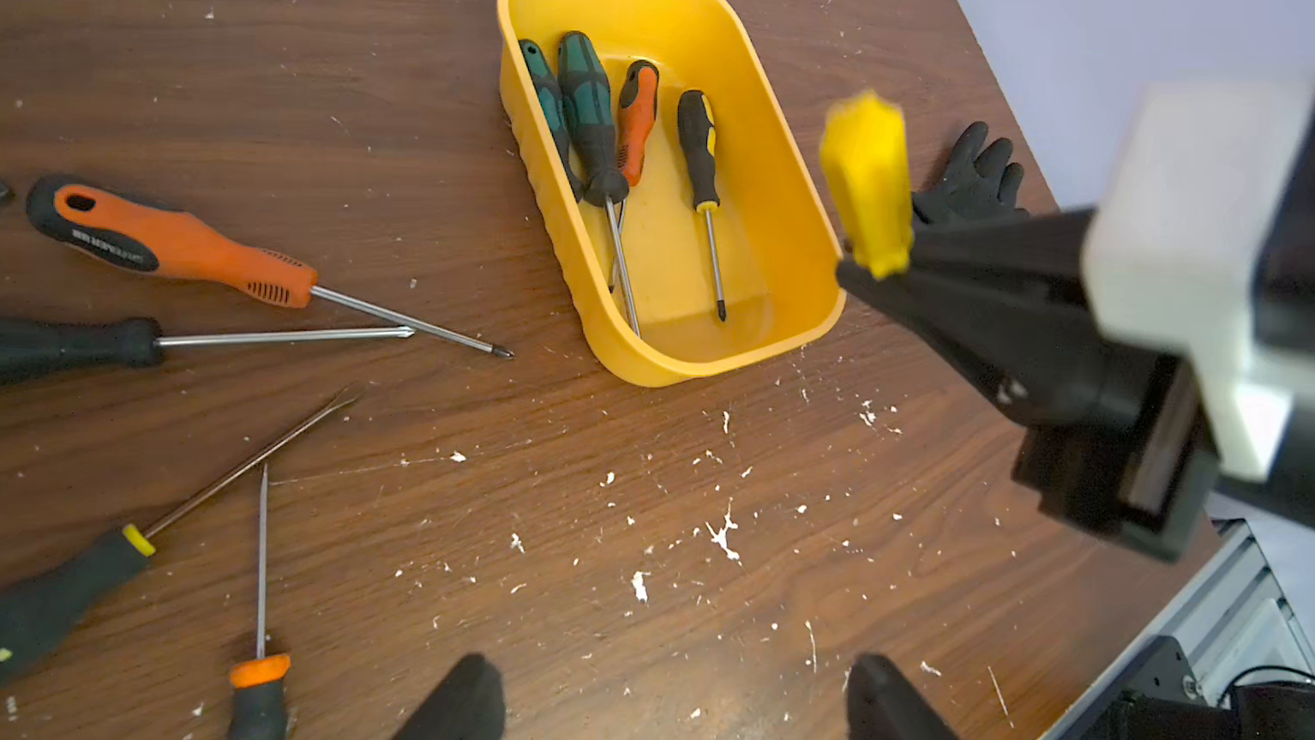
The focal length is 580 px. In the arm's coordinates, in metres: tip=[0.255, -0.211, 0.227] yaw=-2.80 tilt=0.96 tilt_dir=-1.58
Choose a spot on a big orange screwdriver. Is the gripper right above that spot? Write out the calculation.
Big orange screwdriver: at (138, 235)
Going straight down, the gripper lands at: (469, 626)
Offset right in the picture ≈ -0.156 m
Offset up in the picture ≈ 0.140 m
Picture right, in the arm's axes = (cos(yaw), sin(yaw)) = (cos(-2.80), sin(-2.80)) = (-0.942, -0.335)
Picture up, in the arm's axes = (-sin(yaw), cos(yaw)) = (0.335, -0.942)
Move = offset right × picture right + offset up × picture up = -0.156 × (-0.942, -0.335) + 0.140 × (0.335, -0.942) = (0.194, -0.080) m
Target = tip + move = (0.255, -0.211) + (0.194, -0.080) = (0.449, -0.291) m
Length of the move = √(0.194² + (-0.080)²) = 0.210 m
Lined up (within 0.02 m)? 0.210 ≥ 0.02, so no
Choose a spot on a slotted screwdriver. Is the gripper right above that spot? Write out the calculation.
Slotted screwdriver: at (29, 628)
Going straight down, the gripper lands at: (469, 626)
Offset right in the picture ≈ -0.150 m
Offset up in the picture ≈ 0.002 m
Picture right, in the arm's axes = (cos(yaw), sin(yaw)) = (cos(-2.80), sin(-2.80)) = (-0.942, -0.335)
Picture up, in the arm's axes = (-sin(yaw), cos(yaw)) = (0.335, -0.942)
Move = offset right × picture right + offset up × picture up = -0.150 × (-0.942, -0.335) + 0.002 × (0.335, -0.942) = (0.142, 0.048) m
Target = tip + move = (0.255, -0.211) + (0.142, 0.048) = (0.397, -0.163) m
Length of the move = √(0.142² + 0.048²) = 0.150 m
Lined up (within 0.02 m)? 0.150 ≥ 0.02, so no
